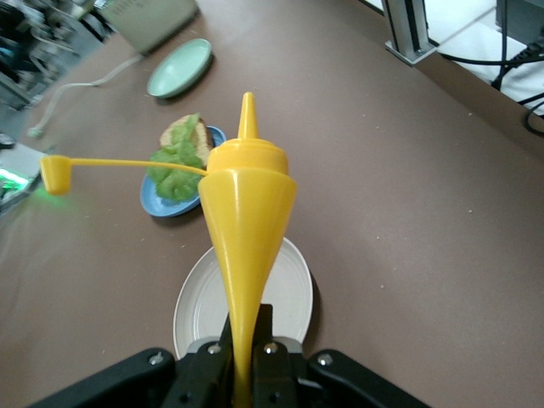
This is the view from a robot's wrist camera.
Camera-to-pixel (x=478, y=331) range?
11.5 inches

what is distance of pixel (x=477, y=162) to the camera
14.6 inches

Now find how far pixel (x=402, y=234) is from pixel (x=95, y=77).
50.5 inches

